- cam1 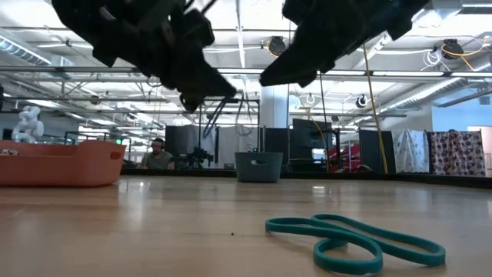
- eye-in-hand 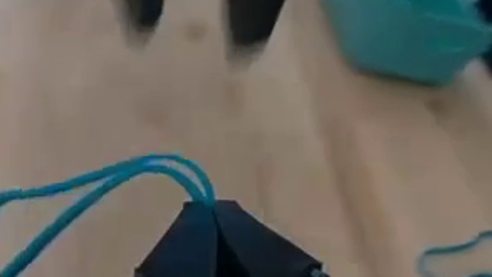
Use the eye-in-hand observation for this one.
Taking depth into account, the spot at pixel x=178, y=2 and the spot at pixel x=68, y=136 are 0.15m apart.
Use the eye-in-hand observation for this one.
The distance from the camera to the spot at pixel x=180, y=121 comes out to 0.30m.
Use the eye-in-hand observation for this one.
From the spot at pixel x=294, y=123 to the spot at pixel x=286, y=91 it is 0.03m.
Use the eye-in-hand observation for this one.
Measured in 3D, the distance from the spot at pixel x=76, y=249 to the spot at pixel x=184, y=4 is 0.21m.
